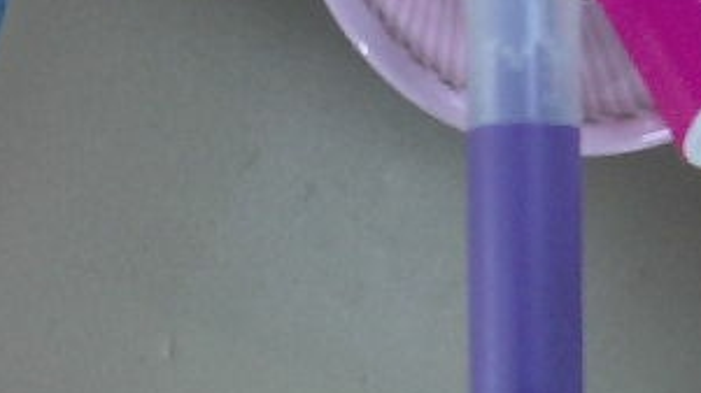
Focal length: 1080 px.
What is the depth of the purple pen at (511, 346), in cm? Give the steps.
Physical span ≈ 1.4 cm
Endpoints: (471, 346), (581, 346)
Apparent span = 581 - 471 = 110 px
Distance = focal length * physical span / apparent span = 1080 * 1.4 / 110 = 13.7 cm
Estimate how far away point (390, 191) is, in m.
0.277
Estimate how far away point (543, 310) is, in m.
0.138
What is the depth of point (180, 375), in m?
0.304
